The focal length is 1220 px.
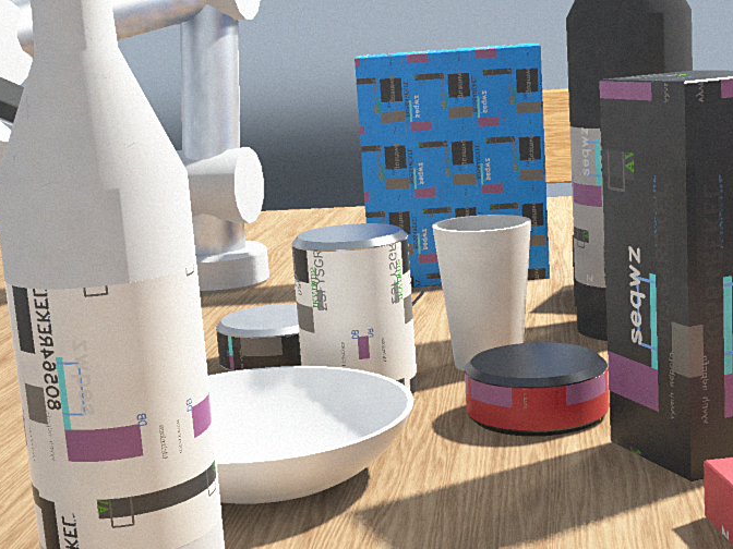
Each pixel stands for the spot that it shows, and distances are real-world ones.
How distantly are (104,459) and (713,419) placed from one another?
0.315m

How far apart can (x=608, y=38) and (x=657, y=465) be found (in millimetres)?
330

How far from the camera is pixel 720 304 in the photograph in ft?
1.997

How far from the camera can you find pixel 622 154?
2.083 ft

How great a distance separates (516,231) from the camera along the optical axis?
810 millimetres

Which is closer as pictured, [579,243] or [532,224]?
[579,243]

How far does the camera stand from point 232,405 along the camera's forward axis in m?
0.726

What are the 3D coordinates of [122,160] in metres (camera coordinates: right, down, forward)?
(-0.091, -0.043, 0.456)

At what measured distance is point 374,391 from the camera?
0.703 metres

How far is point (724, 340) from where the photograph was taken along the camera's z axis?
613 millimetres

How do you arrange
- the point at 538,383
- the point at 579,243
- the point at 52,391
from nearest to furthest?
the point at 52,391 → the point at 538,383 → the point at 579,243

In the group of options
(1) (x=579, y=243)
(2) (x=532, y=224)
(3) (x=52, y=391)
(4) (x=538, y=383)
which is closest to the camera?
(3) (x=52, y=391)

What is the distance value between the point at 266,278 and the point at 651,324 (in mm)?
602

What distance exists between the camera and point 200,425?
492 mm

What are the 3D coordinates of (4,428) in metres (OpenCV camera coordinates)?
(-0.234, 0.100, 0.785)

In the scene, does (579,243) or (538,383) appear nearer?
(538,383)

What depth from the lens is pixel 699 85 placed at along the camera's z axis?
58.3cm

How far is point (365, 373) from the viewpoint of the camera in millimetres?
713

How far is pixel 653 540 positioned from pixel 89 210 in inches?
11.57

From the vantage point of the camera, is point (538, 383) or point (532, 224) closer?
point (538, 383)

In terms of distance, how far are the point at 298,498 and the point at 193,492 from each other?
15.2 centimetres

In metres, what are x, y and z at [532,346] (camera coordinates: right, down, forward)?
(0.103, 0.045, 0.760)

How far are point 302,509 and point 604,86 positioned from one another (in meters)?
0.270
